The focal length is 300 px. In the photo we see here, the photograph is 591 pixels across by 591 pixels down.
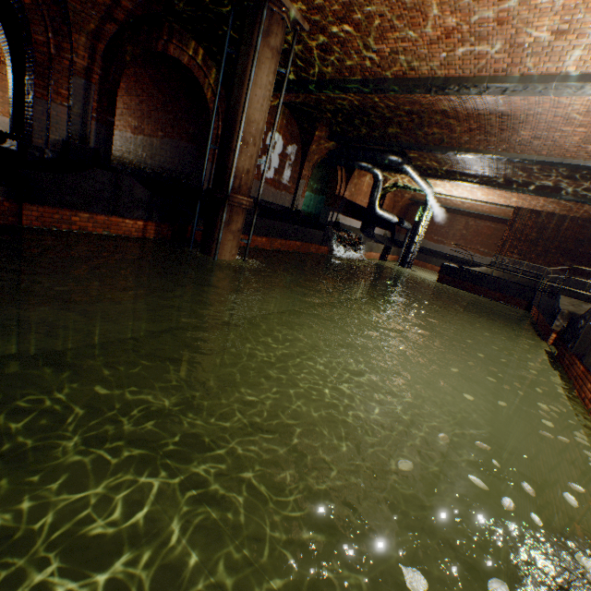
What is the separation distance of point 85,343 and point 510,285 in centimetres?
1996

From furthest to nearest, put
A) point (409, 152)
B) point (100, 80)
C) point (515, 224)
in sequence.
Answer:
point (515, 224) > point (409, 152) > point (100, 80)

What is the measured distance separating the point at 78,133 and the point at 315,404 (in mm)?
10329

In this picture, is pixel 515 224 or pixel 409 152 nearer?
pixel 409 152

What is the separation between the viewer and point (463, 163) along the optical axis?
14023mm

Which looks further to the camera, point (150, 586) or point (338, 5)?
point (338, 5)

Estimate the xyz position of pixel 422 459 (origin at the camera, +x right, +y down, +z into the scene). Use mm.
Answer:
(3585, 4628, 8344)

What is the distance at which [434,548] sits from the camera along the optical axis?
18.6ft

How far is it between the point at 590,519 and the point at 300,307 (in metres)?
13.4

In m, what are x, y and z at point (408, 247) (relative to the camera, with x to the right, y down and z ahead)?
(8.43, -3.55, 22.03)

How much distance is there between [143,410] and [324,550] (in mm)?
5098

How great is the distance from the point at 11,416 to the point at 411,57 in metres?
11.7

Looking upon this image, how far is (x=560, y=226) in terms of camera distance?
1709cm

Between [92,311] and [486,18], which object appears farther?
[92,311]

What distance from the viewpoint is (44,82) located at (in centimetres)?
716

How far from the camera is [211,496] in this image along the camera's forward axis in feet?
19.4

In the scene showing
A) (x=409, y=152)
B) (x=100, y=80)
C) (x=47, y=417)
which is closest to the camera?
(x=47, y=417)

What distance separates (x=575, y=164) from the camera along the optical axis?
31.1 feet

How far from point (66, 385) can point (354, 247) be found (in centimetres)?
1560

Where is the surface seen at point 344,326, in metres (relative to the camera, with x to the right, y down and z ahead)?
(2.96, 1.85, 17.70)

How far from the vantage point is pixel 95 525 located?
16.6 ft

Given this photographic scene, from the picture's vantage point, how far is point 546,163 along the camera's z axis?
10.0 metres

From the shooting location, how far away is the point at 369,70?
776 centimetres
